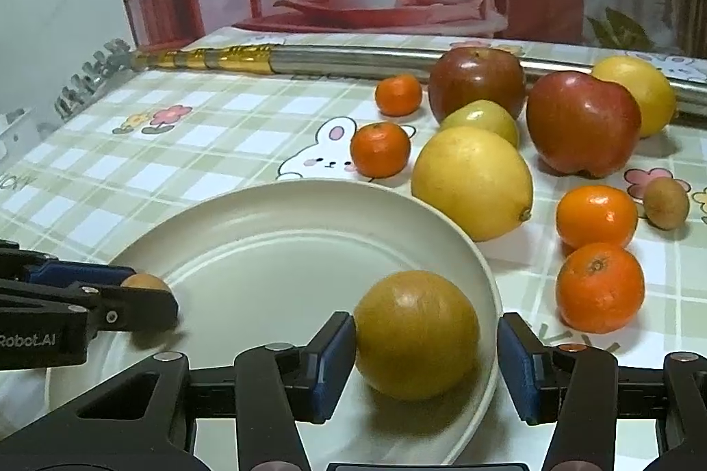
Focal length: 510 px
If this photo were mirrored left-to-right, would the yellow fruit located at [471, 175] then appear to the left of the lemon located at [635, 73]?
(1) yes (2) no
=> (2)
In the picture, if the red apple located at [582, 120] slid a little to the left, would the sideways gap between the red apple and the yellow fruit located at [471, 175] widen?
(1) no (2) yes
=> (1)
